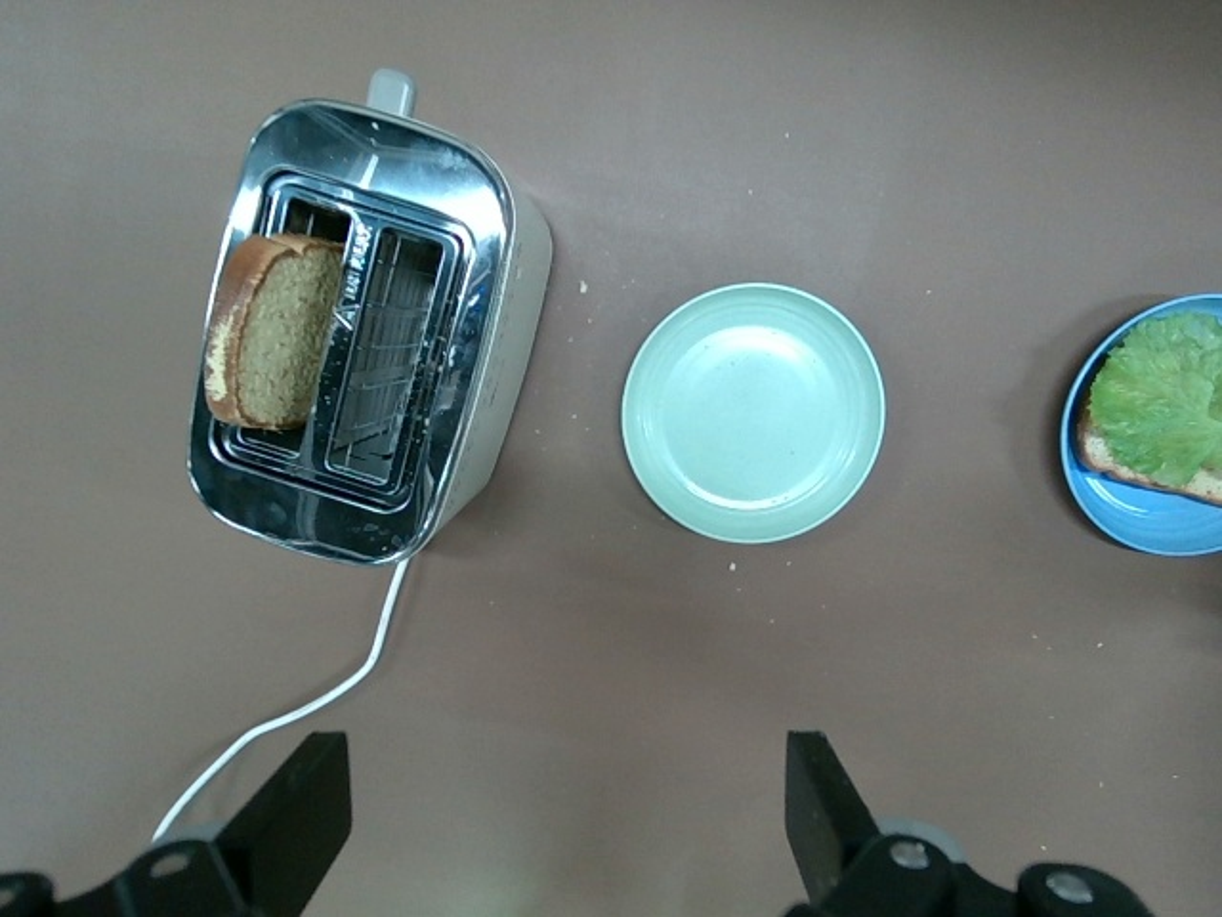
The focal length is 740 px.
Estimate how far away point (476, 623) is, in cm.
62.6
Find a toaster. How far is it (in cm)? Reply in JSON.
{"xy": [363, 325], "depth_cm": 41.0}
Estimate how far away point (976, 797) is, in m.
0.639
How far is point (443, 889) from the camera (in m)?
0.677
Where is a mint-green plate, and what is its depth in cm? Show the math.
Position in the image: (757, 411)
Endpoints: (621, 413), (886, 413)
Apparent size = 886 - 621 = 265 px
Physical size ≈ 20.0 cm
Distance from the camera = focal length * physical size / apparent size = 740 * 20.0 / 265 = 55.8 cm
